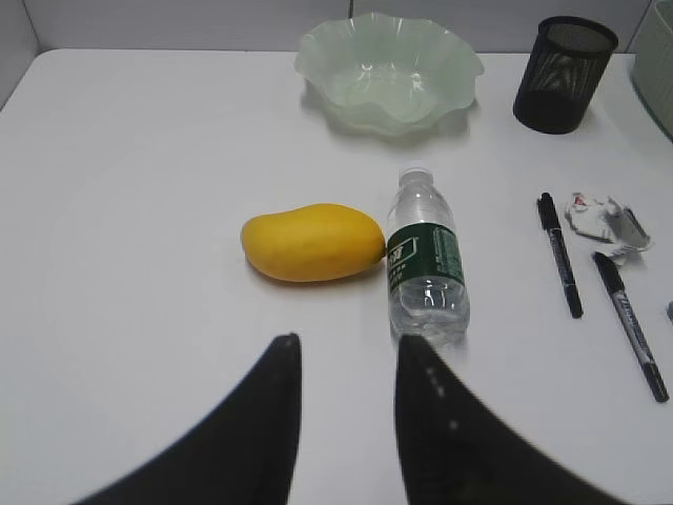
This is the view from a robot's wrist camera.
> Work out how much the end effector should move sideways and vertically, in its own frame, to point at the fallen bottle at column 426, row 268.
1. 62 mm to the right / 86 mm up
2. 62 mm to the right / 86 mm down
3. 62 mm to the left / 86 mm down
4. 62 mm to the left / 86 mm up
2
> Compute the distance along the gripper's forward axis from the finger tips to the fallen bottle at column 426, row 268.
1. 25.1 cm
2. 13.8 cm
1
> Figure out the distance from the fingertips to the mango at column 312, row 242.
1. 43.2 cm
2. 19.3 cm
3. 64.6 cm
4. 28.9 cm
4
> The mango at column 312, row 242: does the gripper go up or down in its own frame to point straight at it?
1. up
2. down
2
